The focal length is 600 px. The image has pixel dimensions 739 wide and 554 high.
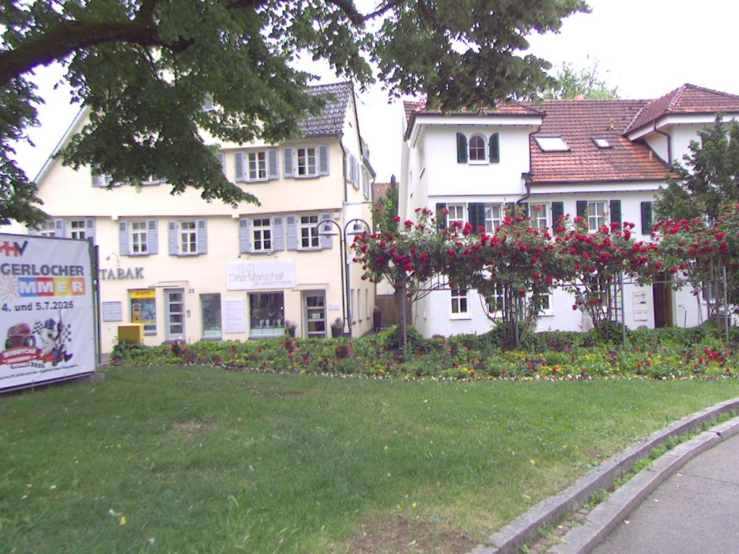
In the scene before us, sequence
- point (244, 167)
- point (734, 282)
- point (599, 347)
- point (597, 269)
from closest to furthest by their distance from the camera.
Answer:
point (599, 347)
point (597, 269)
point (734, 282)
point (244, 167)

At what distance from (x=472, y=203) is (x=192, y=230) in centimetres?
1035

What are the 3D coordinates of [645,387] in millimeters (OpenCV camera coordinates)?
(3577, 1378, 7813)

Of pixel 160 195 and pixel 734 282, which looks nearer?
pixel 734 282

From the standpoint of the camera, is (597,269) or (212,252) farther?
(212,252)

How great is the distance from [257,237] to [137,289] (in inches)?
193

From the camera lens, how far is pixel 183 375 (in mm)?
8897

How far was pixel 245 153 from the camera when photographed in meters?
21.8

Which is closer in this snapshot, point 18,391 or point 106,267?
point 18,391

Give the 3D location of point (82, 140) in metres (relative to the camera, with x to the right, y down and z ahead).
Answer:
(-5.09, -2.32, 10.63)

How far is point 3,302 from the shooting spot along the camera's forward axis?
23.0 ft

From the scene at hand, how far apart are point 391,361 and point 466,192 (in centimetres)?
1223

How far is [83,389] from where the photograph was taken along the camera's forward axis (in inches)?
295

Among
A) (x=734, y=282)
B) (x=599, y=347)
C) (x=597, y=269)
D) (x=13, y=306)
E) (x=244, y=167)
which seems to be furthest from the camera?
(x=244, y=167)

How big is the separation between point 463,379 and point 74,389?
5.13m

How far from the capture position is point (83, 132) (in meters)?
12.1

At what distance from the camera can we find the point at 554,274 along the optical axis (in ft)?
39.4

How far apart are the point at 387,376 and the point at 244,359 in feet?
11.2

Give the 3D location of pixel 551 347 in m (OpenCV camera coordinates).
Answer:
(3.13, 1.16, 10.35)

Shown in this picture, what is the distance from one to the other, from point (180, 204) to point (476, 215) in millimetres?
10851

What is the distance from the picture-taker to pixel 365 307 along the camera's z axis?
84.0 feet

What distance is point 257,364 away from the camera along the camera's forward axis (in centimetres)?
1072

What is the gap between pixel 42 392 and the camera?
7.21 m
